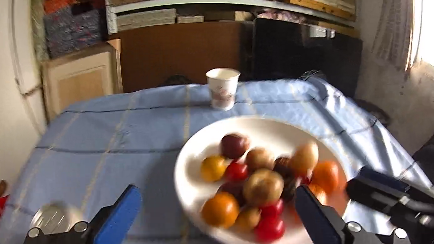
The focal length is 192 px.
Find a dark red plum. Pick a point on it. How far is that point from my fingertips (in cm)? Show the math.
Where the fingertips would meet: pixel (216, 184), depth ~ 13.1 cm
Dark red plum: pixel (235, 144), depth ~ 26.2 cm
Forward = object depth - fingertip depth = 26.2 - 13.1 = 13.1 cm
Right of the fingertips ~ 2.5 cm
Down from the fingertips ~ -2.0 cm
Straight-line distance = sqrt(forward**2 + right**2 + down**2) = sqrt(13.1**2 + 2.5**2 + (-2.0)**2) = 13.5 cm
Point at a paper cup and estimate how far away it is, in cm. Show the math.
Pixel: (222, 88)
Edges: (207, 85), (236, 91)
Size in pixels = sqrt((236 - 207)**2 + (91 - 85)**2) = 30 px
True size ~ 6.5 cm
Depth = focal length * true size / size in pixels = 192 * 6.5 / 30 = 41.6 cm
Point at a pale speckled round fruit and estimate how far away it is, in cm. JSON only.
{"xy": [305, 155], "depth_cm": 23.4}
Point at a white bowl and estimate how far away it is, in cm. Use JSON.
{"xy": [269, 128], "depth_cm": 35.1}
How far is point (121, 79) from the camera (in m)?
1.090
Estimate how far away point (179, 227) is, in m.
0.216
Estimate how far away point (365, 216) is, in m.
0.208
